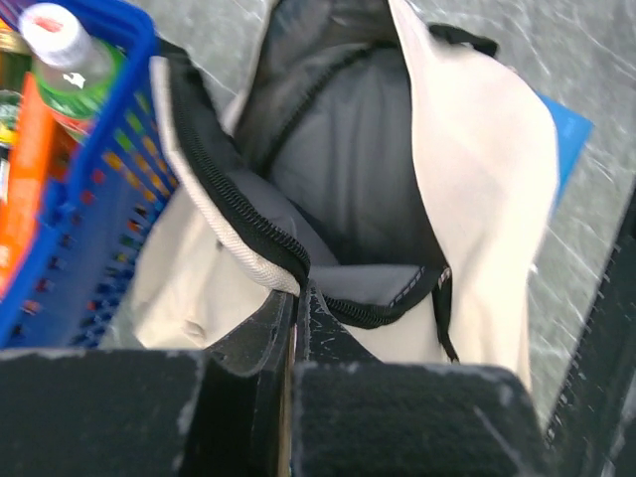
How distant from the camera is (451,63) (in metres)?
0.273

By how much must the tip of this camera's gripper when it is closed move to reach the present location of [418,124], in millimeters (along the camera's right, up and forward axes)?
(67, 87, 81)

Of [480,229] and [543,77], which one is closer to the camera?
[480,229]

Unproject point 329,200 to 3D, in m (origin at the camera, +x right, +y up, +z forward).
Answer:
(0.013, 0.042, 0.404)

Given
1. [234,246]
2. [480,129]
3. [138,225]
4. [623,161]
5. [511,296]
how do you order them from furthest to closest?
[623,161]
[138,225]
[480,129]
[511,296]
[234,246]

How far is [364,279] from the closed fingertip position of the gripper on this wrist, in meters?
0.045

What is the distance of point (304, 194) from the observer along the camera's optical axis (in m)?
0.408

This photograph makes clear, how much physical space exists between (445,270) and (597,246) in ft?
1.125

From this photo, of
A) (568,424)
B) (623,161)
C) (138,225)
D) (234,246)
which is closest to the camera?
(234,246)

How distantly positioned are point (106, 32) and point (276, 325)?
0.275 m

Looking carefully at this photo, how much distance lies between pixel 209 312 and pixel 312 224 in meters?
0.135

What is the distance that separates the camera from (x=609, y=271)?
0.432 meters

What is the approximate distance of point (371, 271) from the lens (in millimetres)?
190

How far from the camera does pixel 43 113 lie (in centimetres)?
27.9

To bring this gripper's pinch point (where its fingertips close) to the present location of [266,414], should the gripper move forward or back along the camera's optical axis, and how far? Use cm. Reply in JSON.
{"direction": "back", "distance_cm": 9.4}

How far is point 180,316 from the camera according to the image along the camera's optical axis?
0.381 metres

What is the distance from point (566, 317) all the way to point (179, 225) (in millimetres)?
432

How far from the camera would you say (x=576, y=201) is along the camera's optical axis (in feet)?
1.466

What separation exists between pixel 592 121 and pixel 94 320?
1.948 ft

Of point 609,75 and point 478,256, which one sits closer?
point 478,256

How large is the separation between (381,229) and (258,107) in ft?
0.603

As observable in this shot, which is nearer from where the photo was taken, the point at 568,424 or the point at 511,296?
the point at 511,296

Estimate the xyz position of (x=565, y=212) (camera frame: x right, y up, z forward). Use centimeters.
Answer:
(28.8, 3.3, 44.5)

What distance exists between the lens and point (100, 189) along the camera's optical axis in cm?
27.3

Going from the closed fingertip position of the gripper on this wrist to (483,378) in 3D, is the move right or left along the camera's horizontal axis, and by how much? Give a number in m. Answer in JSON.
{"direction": "right", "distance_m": 0.020}

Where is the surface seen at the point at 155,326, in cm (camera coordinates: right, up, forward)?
(-16.1, -8.5, 38.6)

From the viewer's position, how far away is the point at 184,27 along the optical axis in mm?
480
